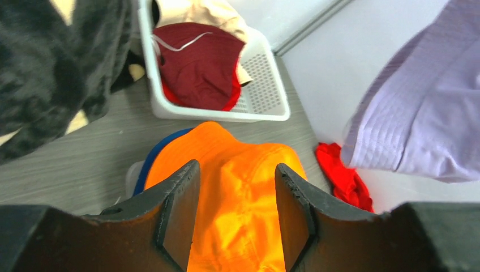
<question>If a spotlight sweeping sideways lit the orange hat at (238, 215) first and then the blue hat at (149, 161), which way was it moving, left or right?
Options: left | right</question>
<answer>left</answer>
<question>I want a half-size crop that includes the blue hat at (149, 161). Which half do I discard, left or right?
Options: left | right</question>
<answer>right</answer>
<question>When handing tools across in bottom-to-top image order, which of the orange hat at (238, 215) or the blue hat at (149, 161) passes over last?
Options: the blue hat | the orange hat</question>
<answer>the blue hat</answer>
